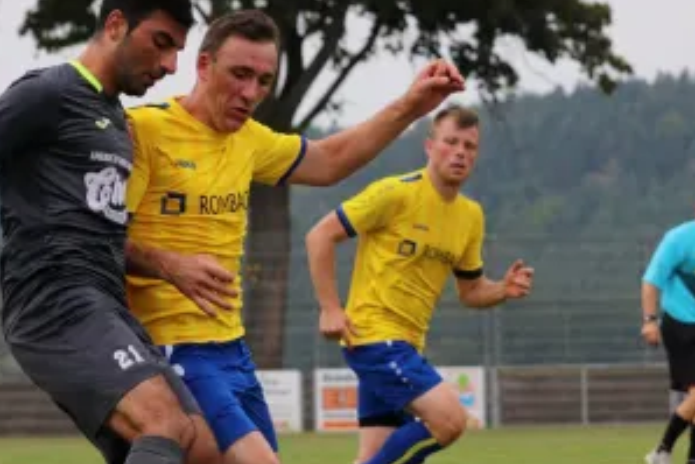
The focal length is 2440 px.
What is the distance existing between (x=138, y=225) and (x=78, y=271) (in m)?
0.84

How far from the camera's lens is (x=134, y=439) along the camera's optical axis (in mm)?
6863

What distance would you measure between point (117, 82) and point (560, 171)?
68891 mm

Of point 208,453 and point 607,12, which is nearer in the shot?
point 208,453

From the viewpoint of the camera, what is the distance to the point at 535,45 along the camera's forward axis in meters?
44.9

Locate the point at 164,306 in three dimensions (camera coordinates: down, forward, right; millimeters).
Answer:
(241, 7899, -589)

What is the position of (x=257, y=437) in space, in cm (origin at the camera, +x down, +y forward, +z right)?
(63, 744, -27)

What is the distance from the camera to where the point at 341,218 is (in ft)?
40.7

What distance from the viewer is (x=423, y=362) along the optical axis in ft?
40.1

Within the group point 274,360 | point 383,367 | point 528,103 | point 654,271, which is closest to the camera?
point 383,367

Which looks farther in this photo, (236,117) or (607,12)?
(607,12)

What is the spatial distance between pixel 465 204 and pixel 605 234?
32.2 m

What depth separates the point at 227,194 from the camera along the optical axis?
7994 mm

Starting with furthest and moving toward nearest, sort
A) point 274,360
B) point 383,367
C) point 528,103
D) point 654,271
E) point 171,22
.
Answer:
1. point 528,103
2. point 274,360
3. point 654,271
4. point 383,367
5. point 171,22

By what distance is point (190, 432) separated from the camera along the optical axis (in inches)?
275

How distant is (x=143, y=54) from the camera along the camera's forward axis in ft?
23.5

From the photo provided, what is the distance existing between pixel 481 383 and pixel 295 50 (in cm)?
797

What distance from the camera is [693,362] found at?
1809 cm

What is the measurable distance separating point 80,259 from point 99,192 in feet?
0.71

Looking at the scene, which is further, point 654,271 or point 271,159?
point 654,271

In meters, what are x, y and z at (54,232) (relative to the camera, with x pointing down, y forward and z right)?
(0.00, 7.07, -0.84)

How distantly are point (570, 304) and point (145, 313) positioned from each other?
37040 mm

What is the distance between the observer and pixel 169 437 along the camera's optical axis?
22.5 ft
